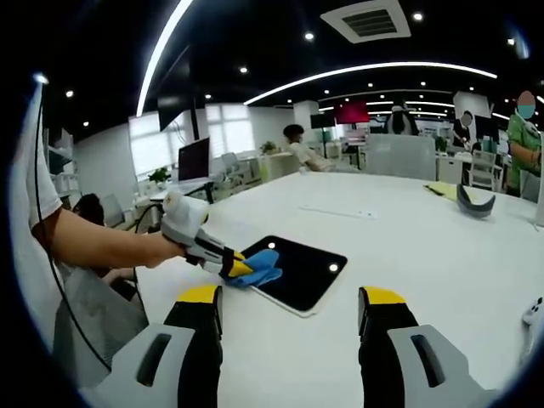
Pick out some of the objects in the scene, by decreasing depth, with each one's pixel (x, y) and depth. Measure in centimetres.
- green potted plant: [269, 147], 450.9 cm
- white office chair: [236, 172], 438.3 cm
- black computer monitor: [326, 120], 354.5 cm
- green potted plant: [160, 176], 239.9 cm
- black computer monitor: [193, 163], 93.4 cm
- white office chair: [393, 155], 90.9 cm
- black tablet: [308, 272], 31.2 cm

